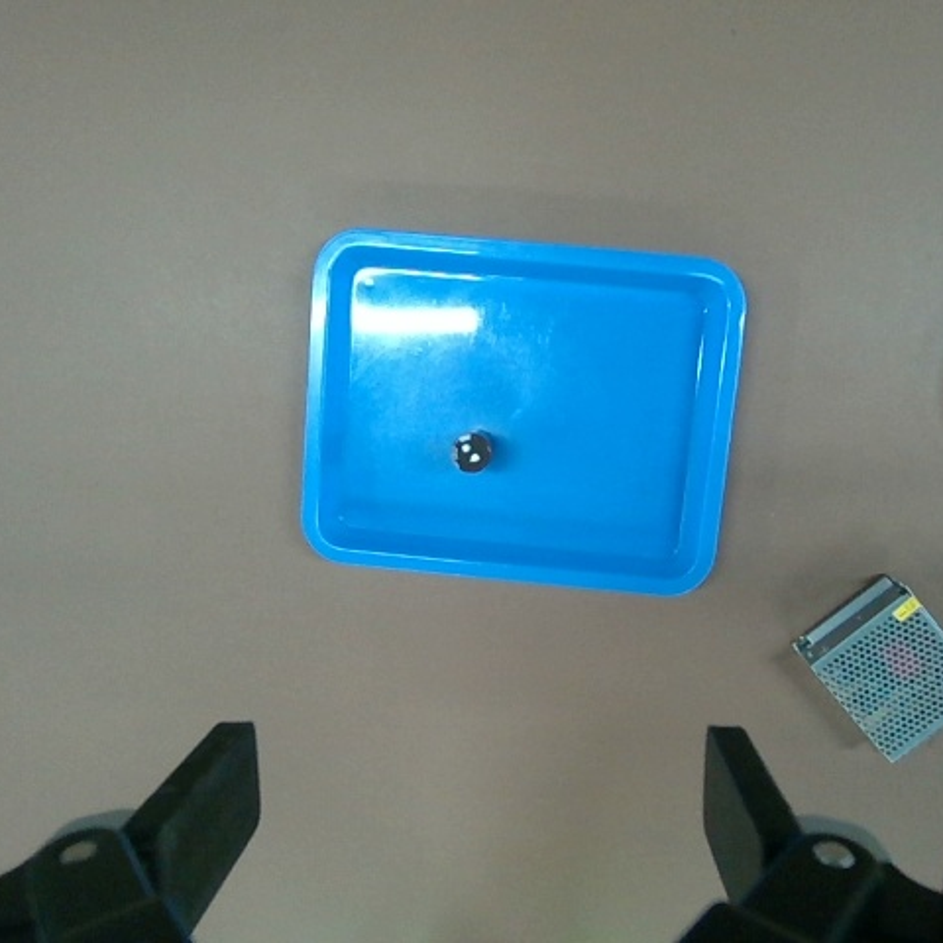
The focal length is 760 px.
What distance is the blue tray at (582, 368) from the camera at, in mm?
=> Around 619 millimetres.
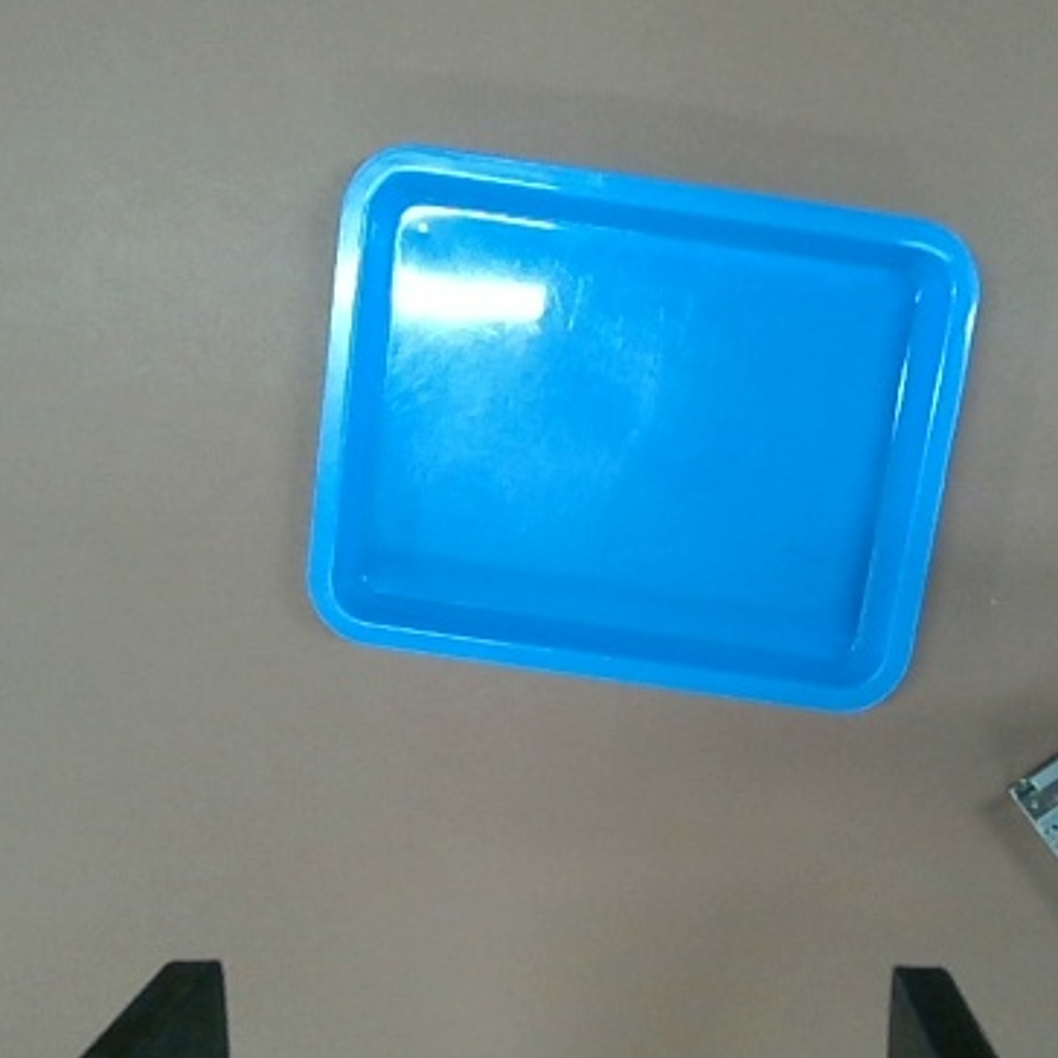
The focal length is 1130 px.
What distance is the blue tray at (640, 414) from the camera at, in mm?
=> Around 626 millimetres.
